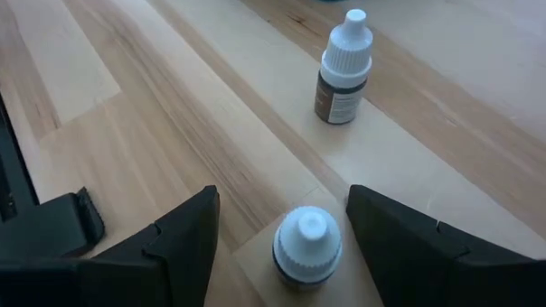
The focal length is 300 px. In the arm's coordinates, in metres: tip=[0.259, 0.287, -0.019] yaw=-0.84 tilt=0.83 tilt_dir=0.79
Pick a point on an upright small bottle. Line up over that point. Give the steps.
Upright small bottle: at (306, 244)
Spot straight below the gripper: (285, 200)
Error right in the image: about 0.003 m
Error up in the image: about -0.023 m
Image right, in the arm's axes = (cos(yaw), sin(yaw)) = (cos(-0.84), sin(-0.84)) = (0.667, -0.745)
Image up, in the arm's axes = (-sin(yaw), cos(yaw)) = (0.745, 0.667)
Move = error right * image right + error up * image up = 0.003 * (0.667, -0.745) + (-0.023) * (0.745, 0.667) = (-0.015, -0.018) m
Target = tip + move = (0.259, 0.287) + (-0.015, -0.018) = (0.244, 0.269) m
Length of the move = sqrt((-0.015)^2 + (-0.018)^2) = 0.023 m
Lined up before moving (within 0.02 m)? 0.023 >= 0.02, so no
